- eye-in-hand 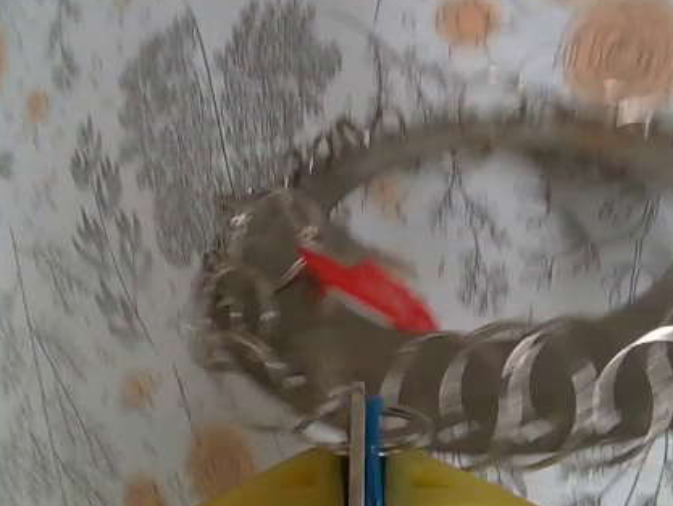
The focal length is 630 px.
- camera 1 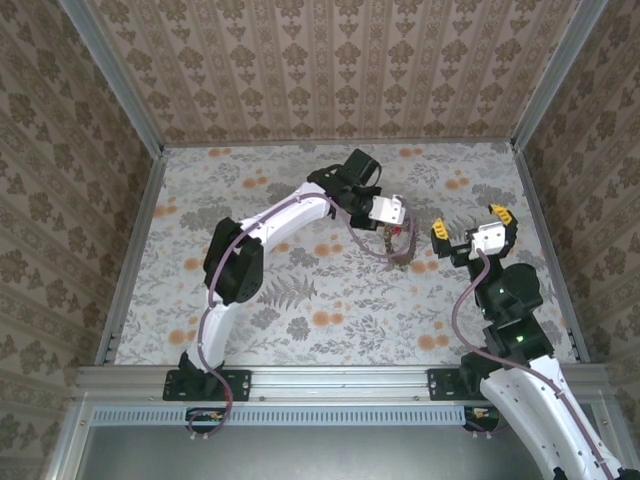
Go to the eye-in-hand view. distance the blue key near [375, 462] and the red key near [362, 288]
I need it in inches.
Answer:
approx. 5.4 inches
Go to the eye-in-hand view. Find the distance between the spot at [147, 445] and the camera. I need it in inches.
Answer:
approx. 10.0 inches
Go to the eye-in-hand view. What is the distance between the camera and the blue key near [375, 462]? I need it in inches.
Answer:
approx. 3.1 inches
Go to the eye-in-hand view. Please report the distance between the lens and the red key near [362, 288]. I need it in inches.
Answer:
approx. 8.4 inches
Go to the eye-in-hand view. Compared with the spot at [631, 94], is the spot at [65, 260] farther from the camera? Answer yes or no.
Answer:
yes
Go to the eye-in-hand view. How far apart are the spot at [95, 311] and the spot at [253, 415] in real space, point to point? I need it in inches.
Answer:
approx. 3.5 inches
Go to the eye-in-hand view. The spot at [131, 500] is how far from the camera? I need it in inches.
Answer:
approx. 10.0 inches
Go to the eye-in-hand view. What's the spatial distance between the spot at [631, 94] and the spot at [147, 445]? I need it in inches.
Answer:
approx. 8.6 inches
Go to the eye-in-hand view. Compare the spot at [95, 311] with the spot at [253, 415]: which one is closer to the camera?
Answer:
the spot at [253, 415]
